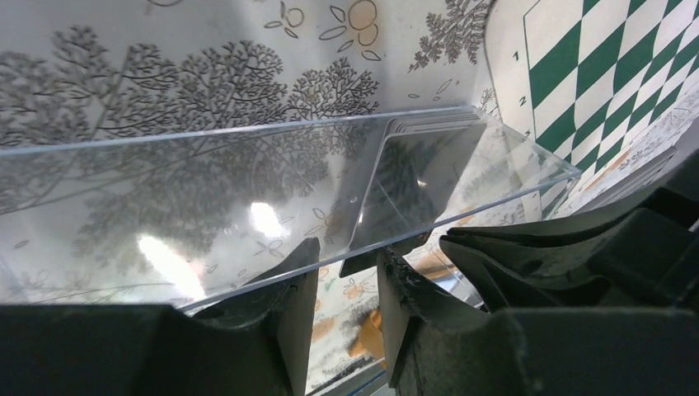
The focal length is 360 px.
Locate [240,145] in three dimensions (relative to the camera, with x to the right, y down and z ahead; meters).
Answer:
(-0.039, -0.019, 0.123)

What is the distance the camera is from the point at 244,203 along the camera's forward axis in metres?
0.141

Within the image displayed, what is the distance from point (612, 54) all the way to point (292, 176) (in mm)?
229

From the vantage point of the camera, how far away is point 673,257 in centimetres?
7.6

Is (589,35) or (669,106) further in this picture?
(669,106)

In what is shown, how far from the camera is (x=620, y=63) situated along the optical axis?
244 millimetres

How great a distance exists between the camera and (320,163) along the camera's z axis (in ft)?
0.487

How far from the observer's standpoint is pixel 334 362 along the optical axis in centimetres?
32.5

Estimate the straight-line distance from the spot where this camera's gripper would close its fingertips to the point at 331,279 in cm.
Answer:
7.9

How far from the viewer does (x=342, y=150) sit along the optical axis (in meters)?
0.150

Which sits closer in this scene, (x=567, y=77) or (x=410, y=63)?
(x=410, y=63)

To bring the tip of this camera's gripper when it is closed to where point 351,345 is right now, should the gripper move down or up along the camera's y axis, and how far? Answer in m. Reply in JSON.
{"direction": "down", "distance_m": 0.111}

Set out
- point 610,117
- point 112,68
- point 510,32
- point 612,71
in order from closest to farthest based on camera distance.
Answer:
1. point 112,68
2. point 510,32
3. point 612,71
4. point 610,117

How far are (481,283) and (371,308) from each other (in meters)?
0.135

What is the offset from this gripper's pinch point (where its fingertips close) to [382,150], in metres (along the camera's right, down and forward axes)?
(0.017, -0.042, 0.012)

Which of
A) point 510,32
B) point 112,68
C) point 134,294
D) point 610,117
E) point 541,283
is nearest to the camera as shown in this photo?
point 112,68

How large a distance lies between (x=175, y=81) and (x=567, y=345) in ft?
0.352

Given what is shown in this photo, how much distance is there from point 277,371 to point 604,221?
0.107 meters

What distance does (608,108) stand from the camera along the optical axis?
0.285 meters

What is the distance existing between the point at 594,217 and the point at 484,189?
0.128ft

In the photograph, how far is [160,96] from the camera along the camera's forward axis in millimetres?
99

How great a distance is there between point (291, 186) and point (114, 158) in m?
0.064

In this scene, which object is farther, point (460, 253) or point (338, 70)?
point (460, 253)

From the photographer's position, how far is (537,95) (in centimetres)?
21.0

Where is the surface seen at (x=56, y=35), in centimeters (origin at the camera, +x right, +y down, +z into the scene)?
(-6.7, -3.8, 8.0)

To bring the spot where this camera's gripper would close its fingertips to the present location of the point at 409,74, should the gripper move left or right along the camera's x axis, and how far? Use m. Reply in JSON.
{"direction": "right", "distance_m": 0.026}

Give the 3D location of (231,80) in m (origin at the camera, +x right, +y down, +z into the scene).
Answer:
(-0.037, -0.037, 0.107)
